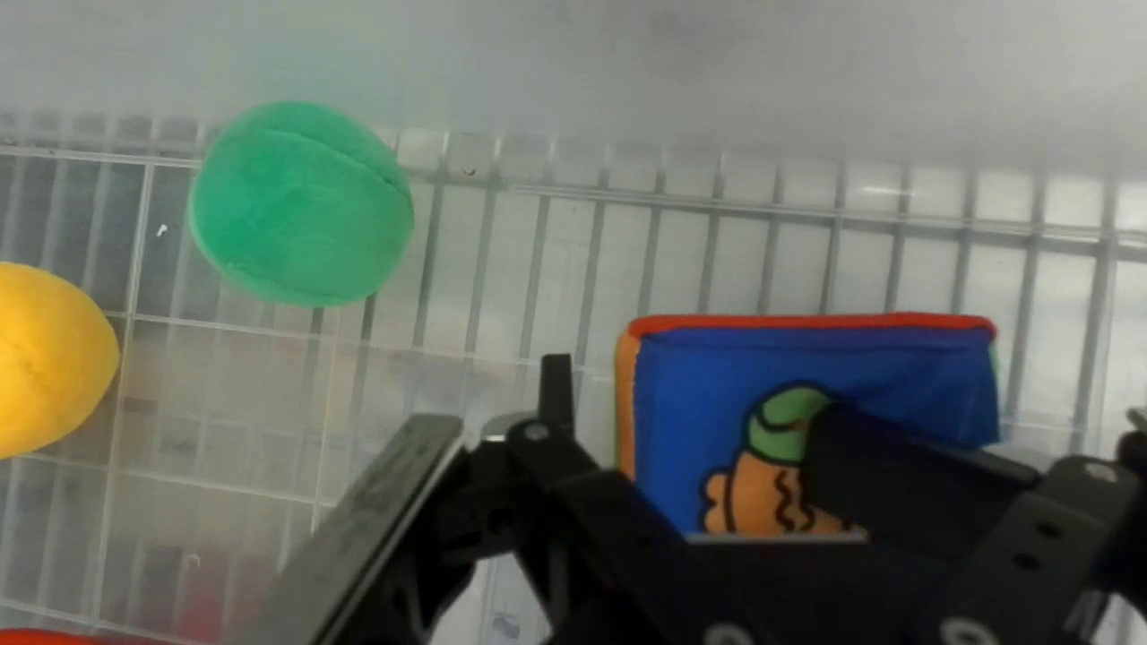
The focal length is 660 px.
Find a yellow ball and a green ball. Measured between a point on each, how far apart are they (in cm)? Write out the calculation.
Yellow ball: at (45, 364), depth ≈ 21.0 cm
Green ball: at (300, 205), depth ≈ 19.0 cm
Gap in the image plane ≈ 10.1 cm
Depth gap = 21.0 - 19.0 = 2.0 cm
Distance = √(gap in the image plane² + depth gap²) = √(10.1² + 2.0²) = 10.3 cm
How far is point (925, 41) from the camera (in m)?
0.150
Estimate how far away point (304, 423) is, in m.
0.248
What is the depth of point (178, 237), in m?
0.258
